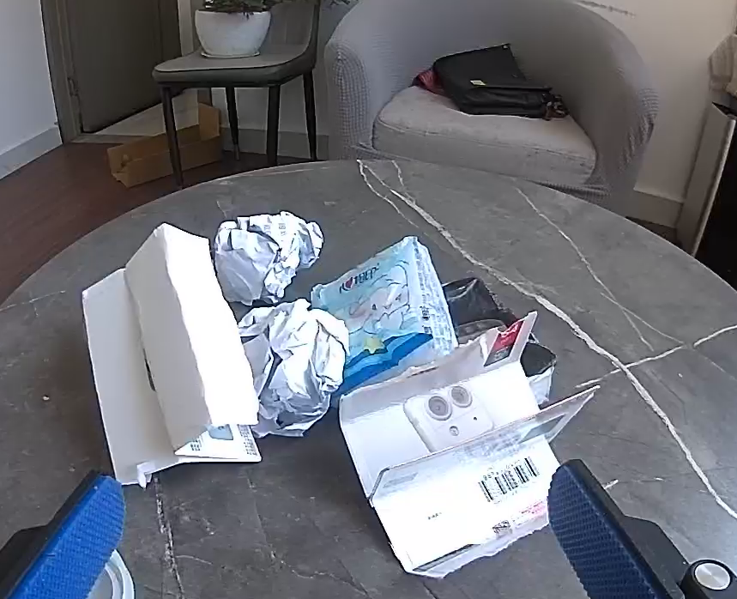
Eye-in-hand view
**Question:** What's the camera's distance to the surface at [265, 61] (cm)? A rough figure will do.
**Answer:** I'd estimate 131 cm.

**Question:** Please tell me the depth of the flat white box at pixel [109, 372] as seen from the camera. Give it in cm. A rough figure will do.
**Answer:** 17 cm, roughly.

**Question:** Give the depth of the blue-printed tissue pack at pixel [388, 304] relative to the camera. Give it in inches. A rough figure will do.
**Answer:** The depth is 9 in.

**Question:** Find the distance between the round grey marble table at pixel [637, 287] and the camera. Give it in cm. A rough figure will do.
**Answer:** 30 cm.

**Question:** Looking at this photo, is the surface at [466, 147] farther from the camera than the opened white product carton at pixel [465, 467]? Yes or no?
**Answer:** Yes

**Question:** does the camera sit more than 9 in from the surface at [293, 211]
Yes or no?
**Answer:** Yes

